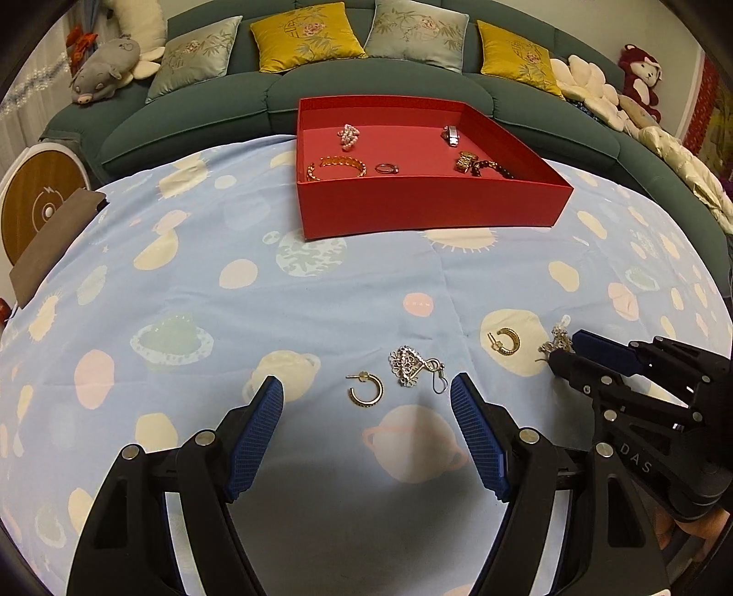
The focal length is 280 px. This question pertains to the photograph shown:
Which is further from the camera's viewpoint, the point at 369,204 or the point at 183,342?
the point at 369,204

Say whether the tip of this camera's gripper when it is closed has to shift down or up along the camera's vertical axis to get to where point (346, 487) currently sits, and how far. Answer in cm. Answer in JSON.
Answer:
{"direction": "down", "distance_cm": 5.1}

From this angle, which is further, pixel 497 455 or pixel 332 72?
pixel 332 72

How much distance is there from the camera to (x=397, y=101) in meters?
0.312

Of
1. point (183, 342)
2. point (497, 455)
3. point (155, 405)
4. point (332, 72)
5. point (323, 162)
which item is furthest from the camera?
point (332, 72)

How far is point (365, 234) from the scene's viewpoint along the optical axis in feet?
0.687

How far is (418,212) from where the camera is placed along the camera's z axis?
199 millimetres

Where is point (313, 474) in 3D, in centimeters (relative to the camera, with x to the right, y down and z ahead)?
(-2.6, 8.0, 11.9)

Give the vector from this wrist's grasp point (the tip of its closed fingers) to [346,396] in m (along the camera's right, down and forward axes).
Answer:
(-0.011, 0.011, 0.012)

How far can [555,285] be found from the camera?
192mm

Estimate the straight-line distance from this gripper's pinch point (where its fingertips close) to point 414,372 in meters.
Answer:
0.033

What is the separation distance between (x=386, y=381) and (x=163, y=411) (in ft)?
0.435

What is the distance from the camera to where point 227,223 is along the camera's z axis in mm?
214

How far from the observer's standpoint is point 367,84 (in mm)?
641

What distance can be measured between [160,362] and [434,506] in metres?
0.179

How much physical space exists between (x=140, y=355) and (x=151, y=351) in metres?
0.011

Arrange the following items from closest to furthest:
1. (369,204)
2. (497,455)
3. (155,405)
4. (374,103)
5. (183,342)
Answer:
(497,455) < (155,405) < (183,342) < (369,204) < (374,103)

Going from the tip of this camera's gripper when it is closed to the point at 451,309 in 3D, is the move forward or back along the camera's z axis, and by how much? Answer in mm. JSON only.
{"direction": "forward", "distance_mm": 45}

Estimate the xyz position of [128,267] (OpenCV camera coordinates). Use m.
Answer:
(-0.213, -0.037, 0.183)

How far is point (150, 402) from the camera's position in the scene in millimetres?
128

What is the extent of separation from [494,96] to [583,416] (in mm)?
986

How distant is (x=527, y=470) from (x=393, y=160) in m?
0.304

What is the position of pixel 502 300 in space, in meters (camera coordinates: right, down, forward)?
(0.092, -0.005, 0.181)

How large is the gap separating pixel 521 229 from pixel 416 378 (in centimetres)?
17.6

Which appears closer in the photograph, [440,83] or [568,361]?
[568,361]

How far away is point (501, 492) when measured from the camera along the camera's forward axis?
6.2cm

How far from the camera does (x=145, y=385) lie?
134 mm
